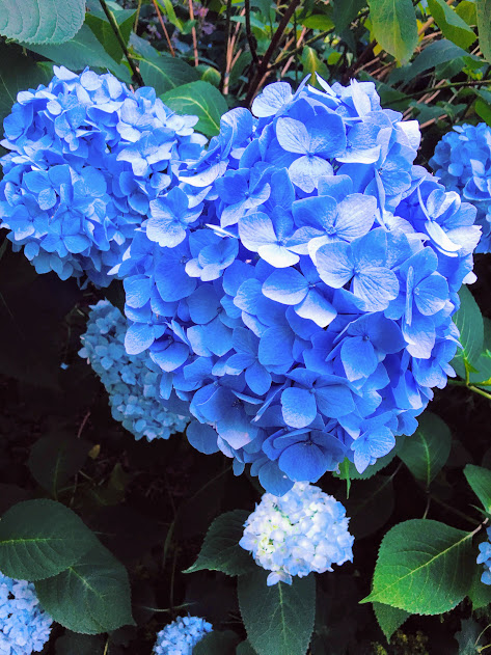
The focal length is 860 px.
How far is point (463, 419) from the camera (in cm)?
85.4
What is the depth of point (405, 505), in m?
0.805
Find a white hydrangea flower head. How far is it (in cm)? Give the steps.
Pixel: (298, 534)
Edge pixels: (239, 543), (347, 525)
Size in pixels = √((347 - 239)² + (543 - 525)²) = 109 px
True size ≈ 7.7 cm
Depth = focal length · true size / size in pixels = 860 · 7.7 / 109 = 60.8 cm
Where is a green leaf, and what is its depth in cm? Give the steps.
Pixel: (423, 567)
Edge pixels: (361, 601), (471, 545)
Size in pixels = √((471 - 361)² + (601 - 545)²) = 123 px
True size ≈ 9.2 cm
Depth = focal length · true size / size in pixels = 860 · 9.2 / 123 = 64.3 cm
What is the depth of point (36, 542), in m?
0.636
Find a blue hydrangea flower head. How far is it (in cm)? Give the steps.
Pixel: (303, 282)
Edge pixels: (266, 488), (341, 86)
Size in pixels = √((341 - 266)² + (488 - 86)²) = 409 px
True size ≈ 22.2 cm
Depth = focal length · true size / size in pixels = 860 · 22.2 / 409 = 46.7 cm
